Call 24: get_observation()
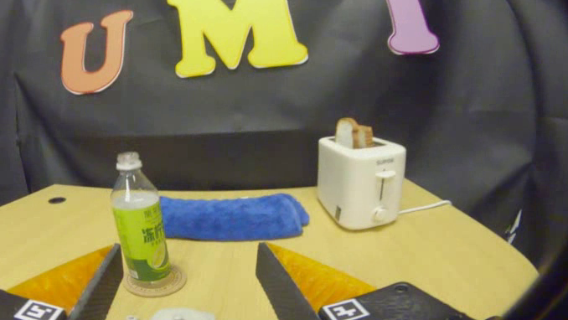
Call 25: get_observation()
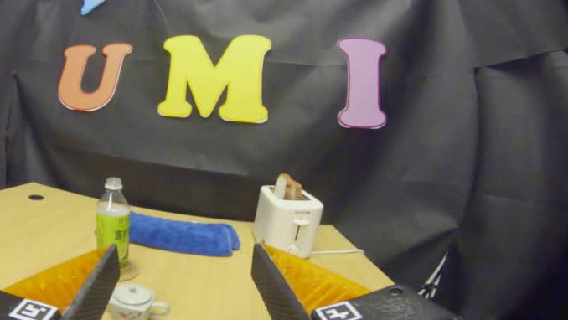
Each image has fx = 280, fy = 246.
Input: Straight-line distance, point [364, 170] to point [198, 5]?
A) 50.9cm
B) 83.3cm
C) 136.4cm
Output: B
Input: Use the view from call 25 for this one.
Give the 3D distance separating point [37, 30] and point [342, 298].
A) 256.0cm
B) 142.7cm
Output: B
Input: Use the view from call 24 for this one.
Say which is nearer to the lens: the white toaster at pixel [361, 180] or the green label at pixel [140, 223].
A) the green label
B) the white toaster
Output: A
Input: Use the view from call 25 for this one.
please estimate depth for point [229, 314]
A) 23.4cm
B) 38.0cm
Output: B
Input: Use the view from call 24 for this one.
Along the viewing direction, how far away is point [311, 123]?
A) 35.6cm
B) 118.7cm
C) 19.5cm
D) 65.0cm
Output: D
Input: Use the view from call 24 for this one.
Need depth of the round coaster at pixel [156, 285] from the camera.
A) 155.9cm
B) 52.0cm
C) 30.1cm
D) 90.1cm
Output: C
